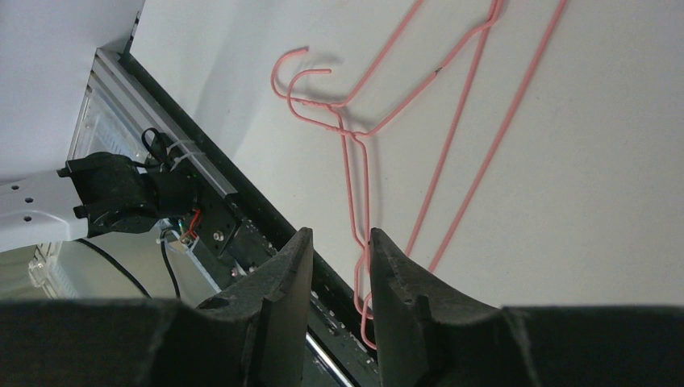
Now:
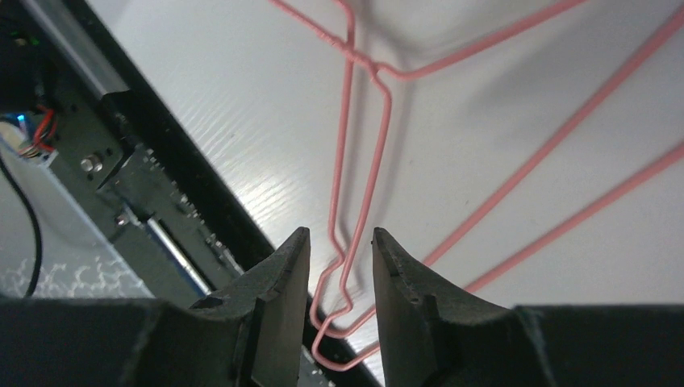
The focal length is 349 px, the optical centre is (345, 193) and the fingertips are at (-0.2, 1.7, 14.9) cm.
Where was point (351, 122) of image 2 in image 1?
[350, 166]
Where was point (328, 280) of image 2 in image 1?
[360, 272]
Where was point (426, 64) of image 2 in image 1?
[376, 125]
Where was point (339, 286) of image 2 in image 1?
[367, 275]
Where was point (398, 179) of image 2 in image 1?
[381, 191]
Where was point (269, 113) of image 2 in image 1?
[311, 177]
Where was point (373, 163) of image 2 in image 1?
[365, 183]
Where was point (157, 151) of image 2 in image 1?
[253, 221]
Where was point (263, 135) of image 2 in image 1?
[310, 190]
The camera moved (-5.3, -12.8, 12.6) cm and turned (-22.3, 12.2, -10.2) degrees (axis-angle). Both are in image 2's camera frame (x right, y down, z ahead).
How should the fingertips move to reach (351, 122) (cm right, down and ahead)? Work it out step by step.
In image 1: (350, 166)
Lens distortion: small
Without the rotation = (350, 166) rotated by (22.3, -12.2, 10.2) degrees = (289, 10)
Disparity in y = 10 - 122 = -112 px
Pixels from centre = 10 - 193 = -183 px
Depth = (focal length * move down - pixels from centre * move ahead) / disparity = (349 * (-12.8) - (-183) * 12.6) / (-112) = (-4467.2 - (-2305.8)) / (-112) = -2161.4 / (-112) = 19.3 cm
Right of the camera = (x - centre x) * depth / focal length = (351 - 345) * 19.3 / 349 = 0.3 cm
Down from the camera = (y - centre y) * depth / focal length = (122 - 193) * 19.3 / 349 = -3.9 cm
From the fingertips = (right, down, depth) - fingertips = (0.3, -3.9, 19.3) - (-0.2, 1.7, 14.9) = (0.5, -5.6, 4.4) cm
Is that point where the fingertips would close? no
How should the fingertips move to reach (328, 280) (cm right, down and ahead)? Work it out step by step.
In image 1: (360, 272)
Lens distortion: small
Without the rotation = (360, 272) rotated by (22.3, -12.2, 10.2) degrees = (283, 129)
Disparity in y = 129 - 280 = -151 px
Pixels from centre = 129 - 193 = -64 px
Depth = (focal length * move down - pixels from centre * move ahead) / disparity = (349 * (-12.8) - (-64) * 12.6) / (-151) = (-4467.2 - (-806.4)) / (-151) = -3660.8 / (-151) = 24.2 cm
Right of the camera = (x - centre x) * depth / focal length = (328 - 345) * 24.2 / 349 = -1.2 cm
Down from the camera = (y - centre y) * depth / focal length = (280 - 193) * 24.2 / 349 = 6.0 cm
From the fingertips = (right, down, depth) - fingertips = (-1.2, 6.0, 24.2) - (-0.2, 1.7, 14.9) = (-1.0, 4.3, 9.3) cm
Is that point where the fingertips would close? no
